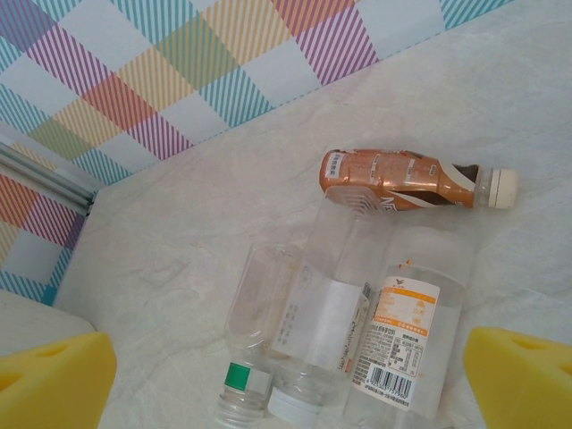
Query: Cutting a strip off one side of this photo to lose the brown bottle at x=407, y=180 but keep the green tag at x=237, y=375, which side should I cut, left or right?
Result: right
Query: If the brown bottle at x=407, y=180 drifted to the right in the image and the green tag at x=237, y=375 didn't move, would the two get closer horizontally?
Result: no
